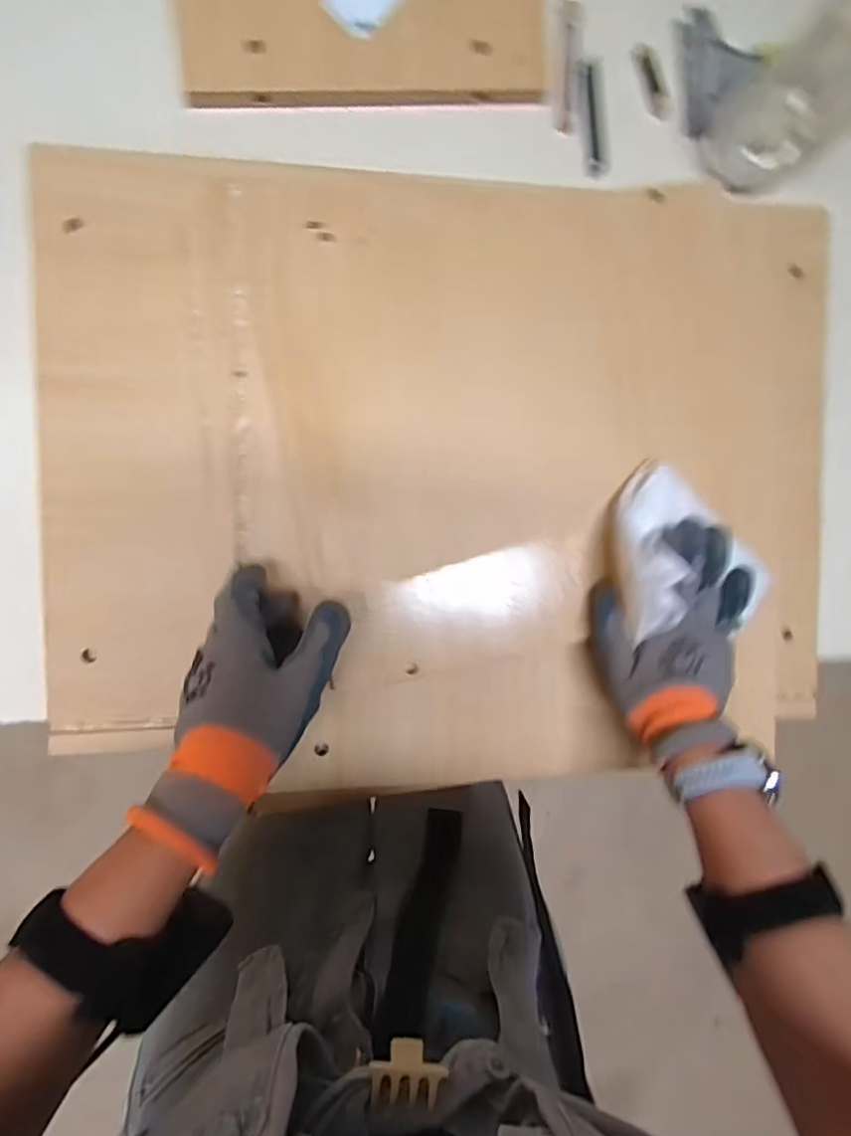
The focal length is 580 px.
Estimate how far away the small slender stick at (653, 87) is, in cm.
51.5
